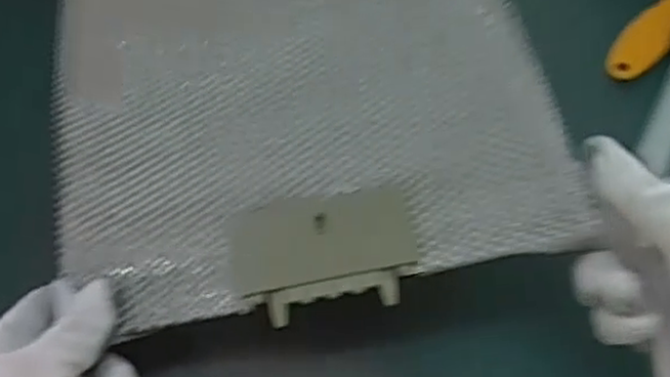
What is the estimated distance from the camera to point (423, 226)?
0.354m

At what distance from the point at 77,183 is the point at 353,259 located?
0.144 metres

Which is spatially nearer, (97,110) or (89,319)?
(89,319)

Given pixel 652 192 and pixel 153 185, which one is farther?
pixel 153 185

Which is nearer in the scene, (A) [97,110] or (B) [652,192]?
(B) [652,192]

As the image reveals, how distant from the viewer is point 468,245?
1.137ft

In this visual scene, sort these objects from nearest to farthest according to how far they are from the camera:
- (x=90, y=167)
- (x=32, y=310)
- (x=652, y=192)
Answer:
1. (x=652, y=192)
2. (x=32, y=310)
3. (x=90, y=167)

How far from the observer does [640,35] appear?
46.7 cm

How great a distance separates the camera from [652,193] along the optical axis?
0.296 meters

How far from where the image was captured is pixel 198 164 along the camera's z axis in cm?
38.9

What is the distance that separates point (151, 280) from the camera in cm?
35.4

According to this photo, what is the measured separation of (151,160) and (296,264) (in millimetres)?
99

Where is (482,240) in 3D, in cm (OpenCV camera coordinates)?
(6.9, 2.4, 34.7)

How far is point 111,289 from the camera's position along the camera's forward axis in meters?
0.345

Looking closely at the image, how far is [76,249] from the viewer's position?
35.4cm

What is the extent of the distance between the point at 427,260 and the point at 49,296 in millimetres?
177

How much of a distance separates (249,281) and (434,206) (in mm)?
97

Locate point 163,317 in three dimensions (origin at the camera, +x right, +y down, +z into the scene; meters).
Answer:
(-0.081, 0.060, 0.347)

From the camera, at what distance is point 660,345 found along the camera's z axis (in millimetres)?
311

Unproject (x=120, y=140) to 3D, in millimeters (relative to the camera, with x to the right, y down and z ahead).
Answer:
(-112, -25, 387)

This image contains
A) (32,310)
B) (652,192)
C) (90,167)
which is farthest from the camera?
(90,167)

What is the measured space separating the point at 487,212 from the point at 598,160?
0.066m

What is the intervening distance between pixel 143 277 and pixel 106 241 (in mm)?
27
